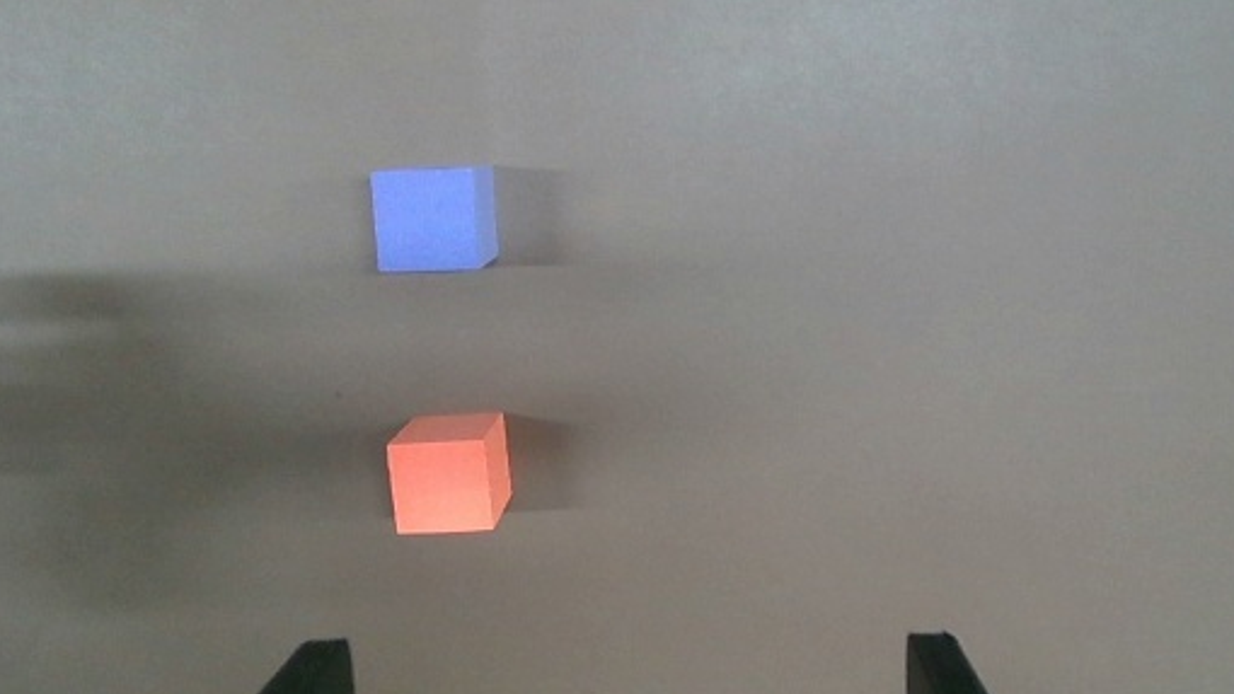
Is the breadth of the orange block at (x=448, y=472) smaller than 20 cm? Yes
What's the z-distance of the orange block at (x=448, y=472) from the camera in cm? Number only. 58.1
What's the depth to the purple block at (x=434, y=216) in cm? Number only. 55.2
